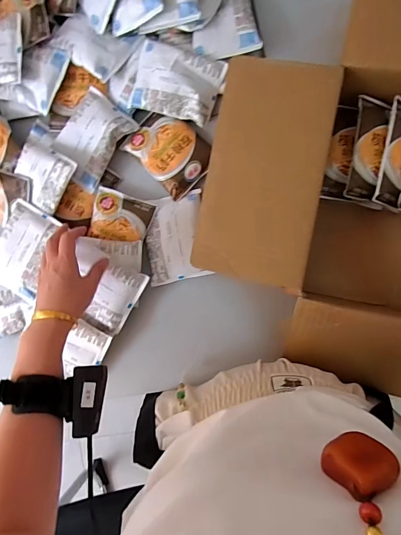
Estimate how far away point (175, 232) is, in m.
0.515
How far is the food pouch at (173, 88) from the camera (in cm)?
50.8
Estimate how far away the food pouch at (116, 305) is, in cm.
50.9
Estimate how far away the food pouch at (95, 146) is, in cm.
52.4
